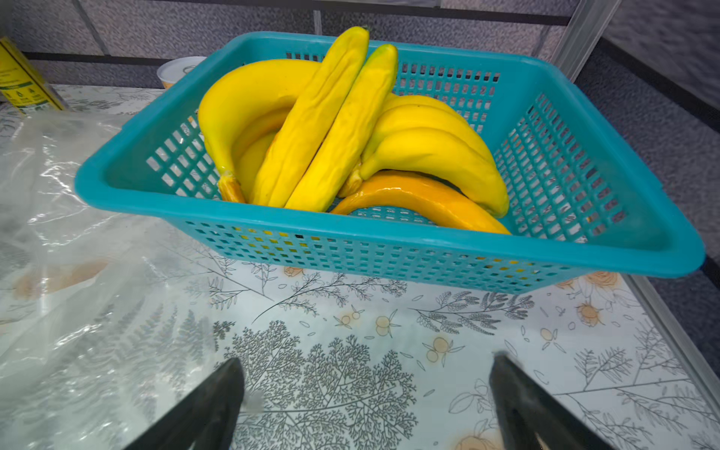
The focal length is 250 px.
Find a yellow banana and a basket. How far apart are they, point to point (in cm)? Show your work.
Yellow banana: at (346, 139), depth ≈ 21.3 cm
Basket: at (593, 216), depth ≈ 19.2 cm
Gap across the image ≈ 20.0 cm
Depth gap = 21.3 - 19.2 = 2.1 cm
Straight-line distance = √(gap across the image² + depth gap²) = √(20.0² + 2.1²) = 20.1 cm
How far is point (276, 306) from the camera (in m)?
0.21
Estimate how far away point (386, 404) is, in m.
0.17
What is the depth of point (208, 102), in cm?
19.2
